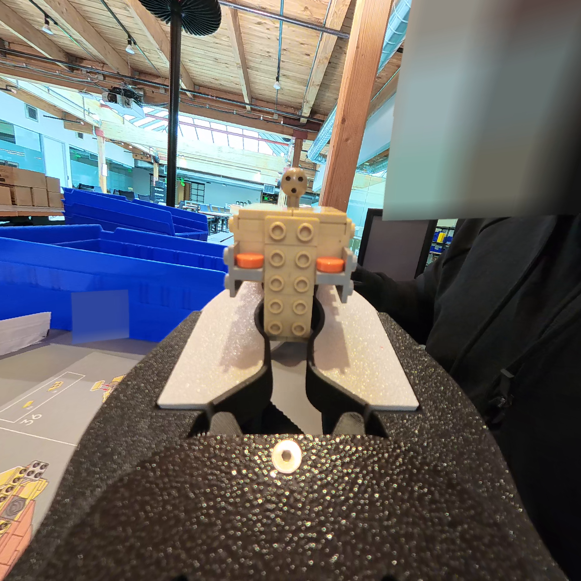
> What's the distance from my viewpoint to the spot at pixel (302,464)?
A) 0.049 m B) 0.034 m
A
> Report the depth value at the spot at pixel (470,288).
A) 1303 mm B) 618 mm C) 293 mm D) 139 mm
C
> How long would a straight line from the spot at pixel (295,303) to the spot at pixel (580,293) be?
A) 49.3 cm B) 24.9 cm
B
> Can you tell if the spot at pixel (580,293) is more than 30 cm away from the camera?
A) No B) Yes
A
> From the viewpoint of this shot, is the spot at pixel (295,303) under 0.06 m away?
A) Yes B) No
B
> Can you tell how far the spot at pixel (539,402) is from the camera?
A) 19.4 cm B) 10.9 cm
A
